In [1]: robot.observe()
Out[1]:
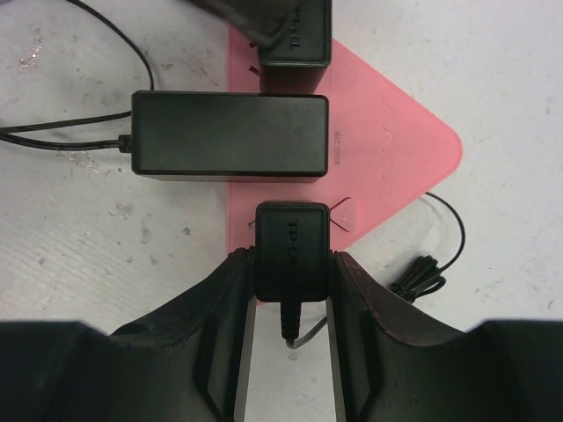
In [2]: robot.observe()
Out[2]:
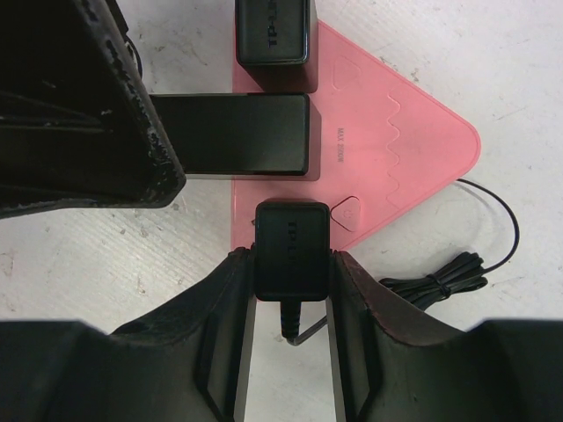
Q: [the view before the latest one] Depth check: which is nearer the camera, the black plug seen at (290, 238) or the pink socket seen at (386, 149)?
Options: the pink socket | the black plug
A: the black plug
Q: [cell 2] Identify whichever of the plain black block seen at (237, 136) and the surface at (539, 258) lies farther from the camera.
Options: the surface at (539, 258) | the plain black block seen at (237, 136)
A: the surface at (539, 258)
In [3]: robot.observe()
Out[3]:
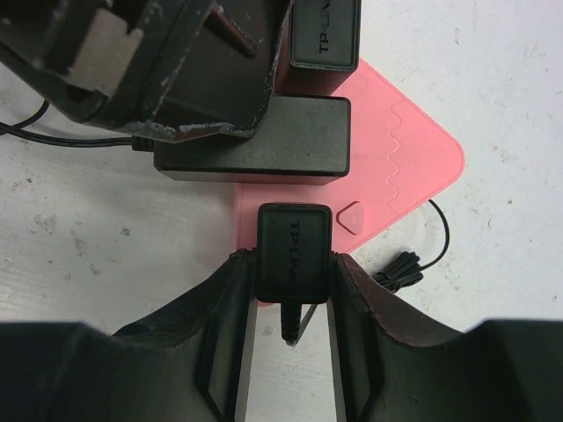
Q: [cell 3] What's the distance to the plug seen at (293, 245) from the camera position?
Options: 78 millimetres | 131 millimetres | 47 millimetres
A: 131 millimetres
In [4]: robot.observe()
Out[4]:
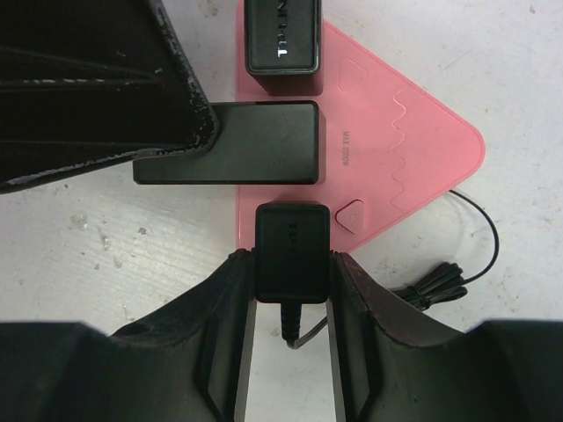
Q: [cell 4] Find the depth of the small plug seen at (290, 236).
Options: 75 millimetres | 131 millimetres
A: 131 millimetres
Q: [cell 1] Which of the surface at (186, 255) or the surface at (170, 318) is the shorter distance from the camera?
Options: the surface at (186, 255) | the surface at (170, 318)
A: the surface at (170, 318)
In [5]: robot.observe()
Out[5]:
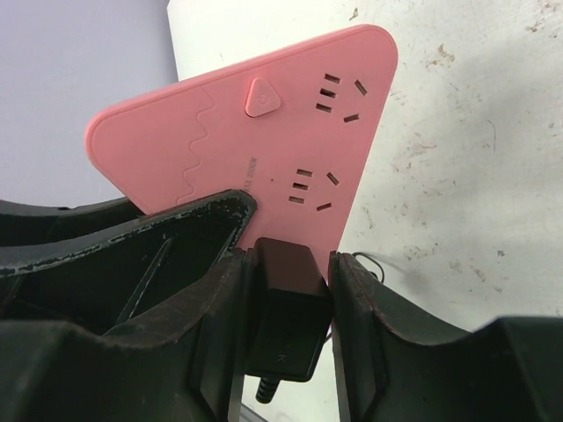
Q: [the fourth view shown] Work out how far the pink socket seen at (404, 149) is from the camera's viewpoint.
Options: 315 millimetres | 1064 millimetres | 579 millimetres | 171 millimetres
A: 171 millimetres
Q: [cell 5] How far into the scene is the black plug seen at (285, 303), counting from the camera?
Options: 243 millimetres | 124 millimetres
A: 124 millimetres
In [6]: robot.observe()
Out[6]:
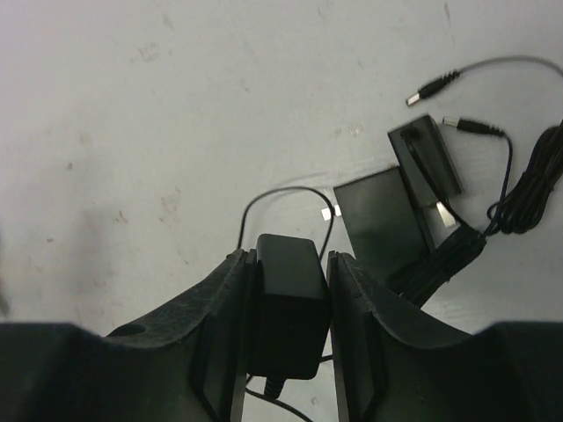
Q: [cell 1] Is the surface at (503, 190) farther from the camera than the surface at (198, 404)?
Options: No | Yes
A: Yes
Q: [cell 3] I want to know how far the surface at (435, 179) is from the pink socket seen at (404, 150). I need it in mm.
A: 22 millimetres.
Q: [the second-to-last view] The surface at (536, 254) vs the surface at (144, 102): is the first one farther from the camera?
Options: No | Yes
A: Yes
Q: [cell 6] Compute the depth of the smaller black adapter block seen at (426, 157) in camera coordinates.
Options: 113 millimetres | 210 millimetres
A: 210 millimetres
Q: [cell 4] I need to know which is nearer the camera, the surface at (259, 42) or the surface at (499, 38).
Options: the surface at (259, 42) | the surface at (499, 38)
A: the surface at (259, 42)
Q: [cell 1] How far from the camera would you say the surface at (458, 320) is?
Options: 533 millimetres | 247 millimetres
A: 247 millimetres
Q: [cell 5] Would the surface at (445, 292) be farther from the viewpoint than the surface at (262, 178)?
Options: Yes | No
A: Yes
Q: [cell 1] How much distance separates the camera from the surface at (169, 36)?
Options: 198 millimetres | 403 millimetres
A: 198 millimetres
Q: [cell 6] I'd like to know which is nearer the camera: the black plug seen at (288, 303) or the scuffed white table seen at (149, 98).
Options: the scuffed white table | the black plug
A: the black plug
